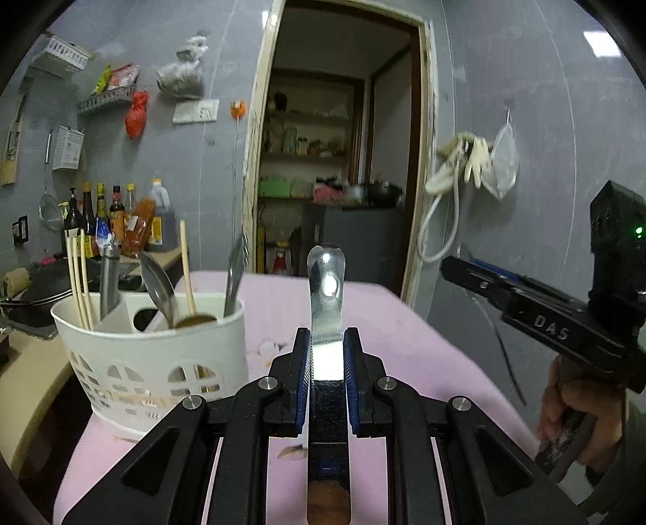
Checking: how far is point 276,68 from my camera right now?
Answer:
159.6 centimeters
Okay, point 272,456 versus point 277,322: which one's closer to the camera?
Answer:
point 272,456
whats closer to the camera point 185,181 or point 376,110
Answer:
point 185,181
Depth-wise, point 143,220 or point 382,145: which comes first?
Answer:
point 143,220
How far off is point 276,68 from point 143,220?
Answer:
189.0 centimeters
